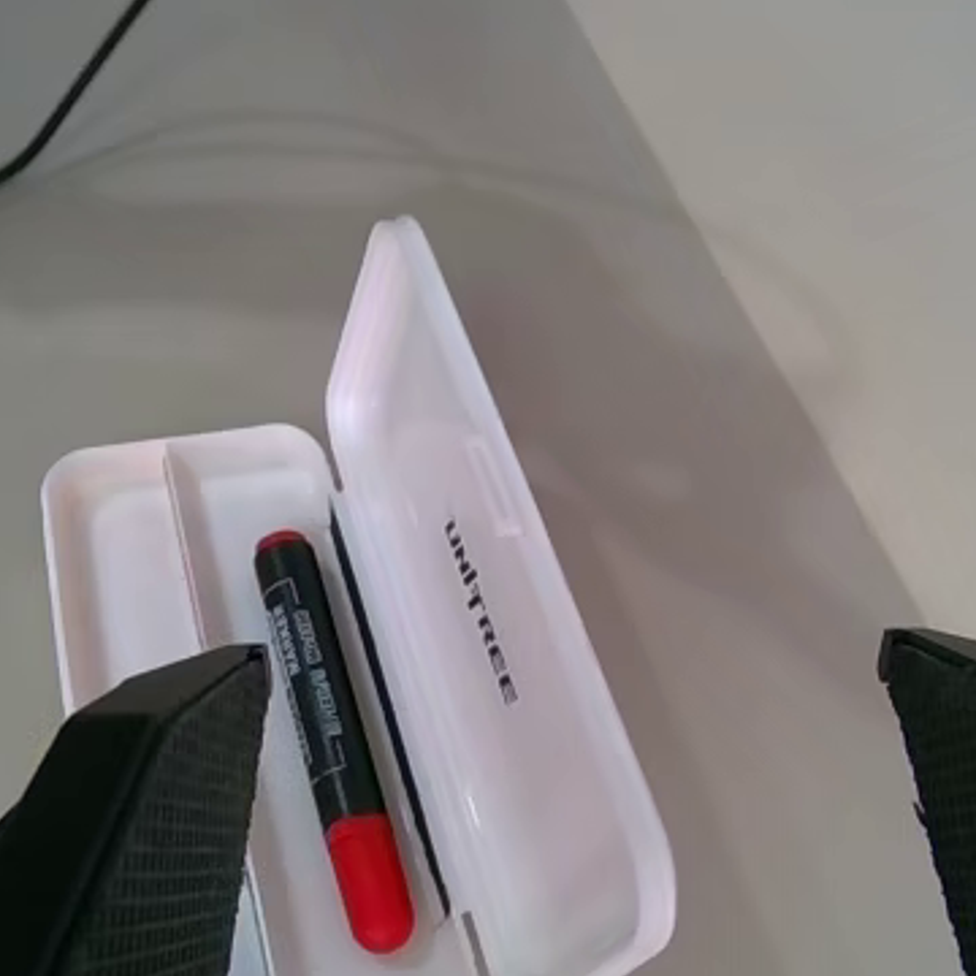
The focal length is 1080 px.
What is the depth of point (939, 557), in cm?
39.3
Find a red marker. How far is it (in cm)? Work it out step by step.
Location: (296, 600)
Edges: (276, 535), (389, 949)
Span in the image = sqrt((389 - 276)^2 + (949 - 535)^2) = 429 px
Actual span: about 12.1 cm
Depth = focal length * actual span / span in the image = 1080 * 12.1 / 429 = 30.5 cm
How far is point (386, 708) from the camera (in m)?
0.304
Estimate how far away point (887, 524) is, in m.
0.399
